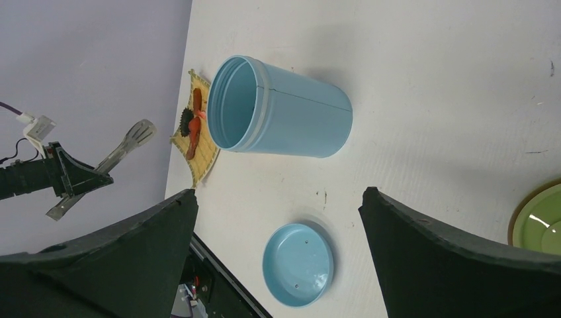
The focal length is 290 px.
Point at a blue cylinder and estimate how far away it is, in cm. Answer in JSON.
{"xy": [279, 112], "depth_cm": 29.0}
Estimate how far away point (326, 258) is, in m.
0.39
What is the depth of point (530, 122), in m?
0.23
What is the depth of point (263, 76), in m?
0.28
